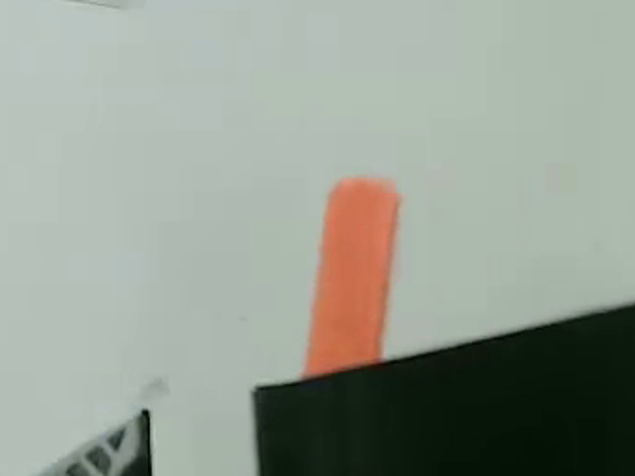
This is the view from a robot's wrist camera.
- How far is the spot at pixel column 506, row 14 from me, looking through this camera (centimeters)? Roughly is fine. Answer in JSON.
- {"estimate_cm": 61}
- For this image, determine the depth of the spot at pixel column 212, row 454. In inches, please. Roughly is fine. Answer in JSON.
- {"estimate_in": 21}
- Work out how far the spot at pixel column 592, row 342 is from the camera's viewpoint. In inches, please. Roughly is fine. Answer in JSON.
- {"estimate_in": 3}
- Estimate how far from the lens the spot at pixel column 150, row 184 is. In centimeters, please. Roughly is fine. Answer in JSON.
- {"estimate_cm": 49}
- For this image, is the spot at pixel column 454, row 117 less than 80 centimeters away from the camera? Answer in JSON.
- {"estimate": true}
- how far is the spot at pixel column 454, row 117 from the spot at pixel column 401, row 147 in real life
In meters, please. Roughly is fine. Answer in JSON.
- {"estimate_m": 0.05}
